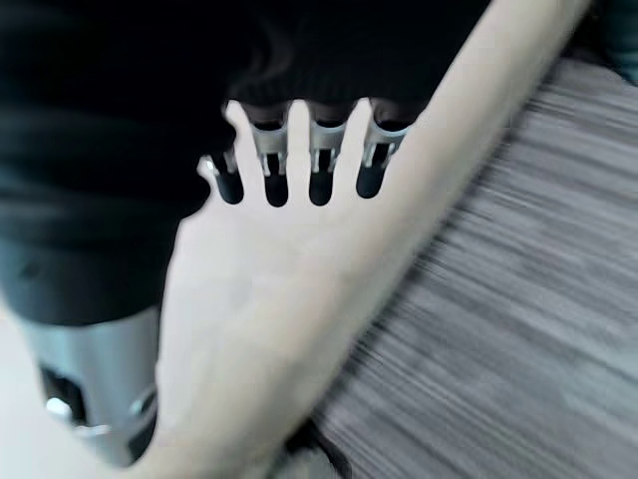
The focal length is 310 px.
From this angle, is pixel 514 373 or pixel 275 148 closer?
pixel 275 148

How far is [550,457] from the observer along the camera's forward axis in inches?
18.68

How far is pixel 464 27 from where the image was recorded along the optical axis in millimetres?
70

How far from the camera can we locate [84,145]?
0.171 feet

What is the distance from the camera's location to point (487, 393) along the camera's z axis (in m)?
0.527

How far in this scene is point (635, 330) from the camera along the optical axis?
1.674 ft

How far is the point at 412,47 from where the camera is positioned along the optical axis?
7.0 cm

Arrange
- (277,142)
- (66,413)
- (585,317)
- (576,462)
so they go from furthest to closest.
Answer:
(585,317), (576,462), (277,142), (66,413)

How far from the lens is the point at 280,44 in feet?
0.203

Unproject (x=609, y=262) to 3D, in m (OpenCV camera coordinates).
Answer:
(0.545, 0.015, 0.559)

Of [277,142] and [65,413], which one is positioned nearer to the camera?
[65,413]

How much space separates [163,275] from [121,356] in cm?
1.9

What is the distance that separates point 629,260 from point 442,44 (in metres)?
0.728

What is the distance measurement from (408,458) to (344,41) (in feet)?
2.006

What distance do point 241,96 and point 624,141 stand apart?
0.897m

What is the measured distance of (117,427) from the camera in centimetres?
7.1

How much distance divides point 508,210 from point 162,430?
0.703 meters

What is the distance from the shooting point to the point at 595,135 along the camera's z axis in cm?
65.5

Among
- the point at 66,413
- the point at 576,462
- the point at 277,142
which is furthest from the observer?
the point at 576,462

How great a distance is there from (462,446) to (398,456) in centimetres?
10.3

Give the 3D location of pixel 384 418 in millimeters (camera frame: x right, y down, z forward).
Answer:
(139, 284, 549)

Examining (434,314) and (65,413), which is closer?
(65,413)

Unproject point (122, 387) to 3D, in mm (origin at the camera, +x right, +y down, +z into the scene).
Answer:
(-40, 29, 69)
